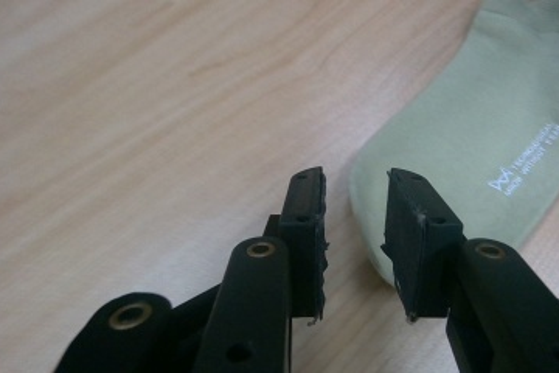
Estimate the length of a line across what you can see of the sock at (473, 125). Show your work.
Real size: about 7.7 cm
Opposite edges: (429, 87), (554, 196)
Apparent size = sqrt((554 - 429)^2 + (196 - 87)^2) = 166 px
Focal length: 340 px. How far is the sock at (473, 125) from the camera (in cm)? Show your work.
Distance from the camera = focal length * real size / apparent size = 340 * 7.7 / 166 = 15.8 cm
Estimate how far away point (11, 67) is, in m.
0.194
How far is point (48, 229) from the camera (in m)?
0.152
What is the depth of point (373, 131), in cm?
16.5
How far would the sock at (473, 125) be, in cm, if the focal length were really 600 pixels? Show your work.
Distance from the camera = focal length * real size / apparent size = 600 * 7.7 / 166 = 27.8 cm
